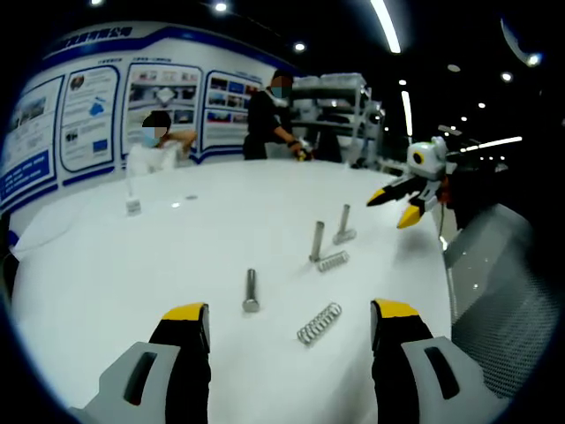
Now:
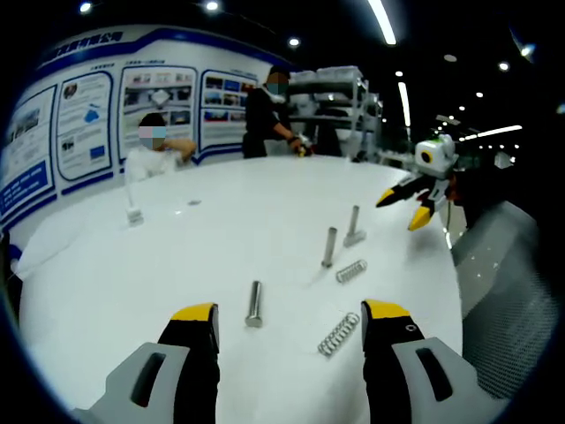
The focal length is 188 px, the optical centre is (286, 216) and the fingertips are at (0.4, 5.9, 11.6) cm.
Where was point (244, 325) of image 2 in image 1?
[241, 309]
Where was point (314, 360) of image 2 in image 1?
[297, 349]
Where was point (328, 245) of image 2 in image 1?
[316, 239]
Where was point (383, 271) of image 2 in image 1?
[372, 269]
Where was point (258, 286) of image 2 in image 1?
[252, 274]
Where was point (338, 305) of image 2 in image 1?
[327, 298]
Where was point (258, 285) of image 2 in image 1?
[252, 273]
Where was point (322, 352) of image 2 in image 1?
[301, 340]
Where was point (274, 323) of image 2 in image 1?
[269, 309]
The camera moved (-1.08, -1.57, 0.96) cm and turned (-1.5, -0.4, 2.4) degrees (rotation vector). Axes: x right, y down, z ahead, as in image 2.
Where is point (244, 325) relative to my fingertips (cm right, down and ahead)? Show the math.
Same point in image 1: (241, 309)
Lens distortion: too large to triangulate
Estimated depth ≈ 16.1 cm
Right of the camera ≈ -4.2 cm
Down from the camera ≈ 10.8 cm
Offset = (right, down, depth) − fingertips = (-4.2, 10.8, 16.1) − (0.4, 5.9, 11.6) = (-4.6, 4.9, 4.5) cm
Would the fingertips close on that exact spot? no
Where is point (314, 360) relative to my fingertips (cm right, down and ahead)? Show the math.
Same point in image 1: (297, 349)
Lens distortion: too large to triangulate
Estimated depth ≈ 12.7 cm
Right of the camera ≈ 2.5 cm
Down from the camera ≈ 12.6 cm
Offset = (right, down, depth) − fingertips = (2.5, 12.6, 12.7) − (0.4, 5.9, 11.6) = (2.1, 6.7, 1.1) cm
Would the fingertips close on that exact spot? no
